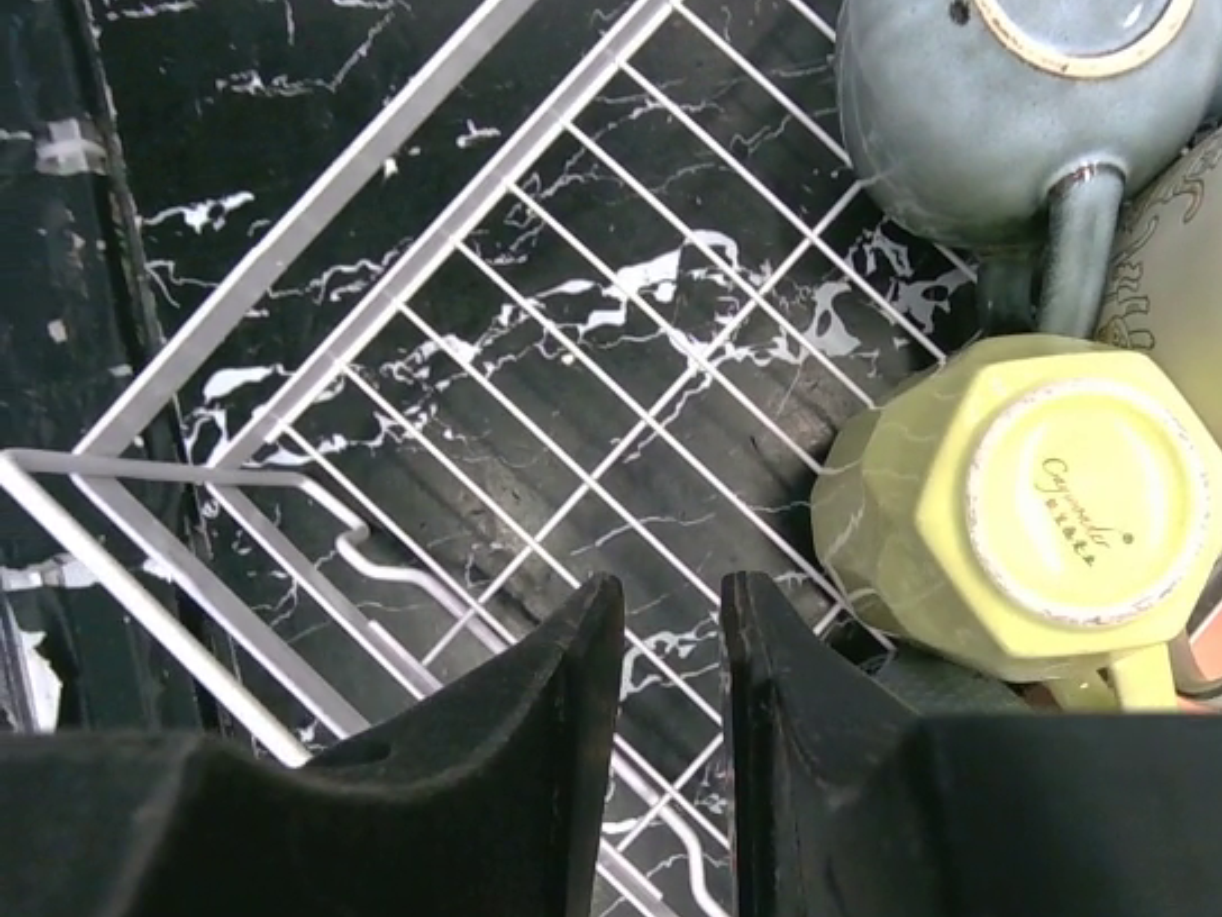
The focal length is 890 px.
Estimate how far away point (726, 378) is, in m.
0.324
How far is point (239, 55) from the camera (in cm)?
32.8
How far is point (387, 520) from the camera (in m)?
0.320
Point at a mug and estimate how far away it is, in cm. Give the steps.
Position in the image: (1020, 515)
Endpoints: (972, 667), (1072, 340)
Size in the image = √((1072 − 972)² + (667 − 340)²) = 342 px
Real size ≈ 6.9 cm
Distance from the camera = focal length × real size ÷ size in the image = 890 × 6.9 ÷ 342 = 18.0 cm
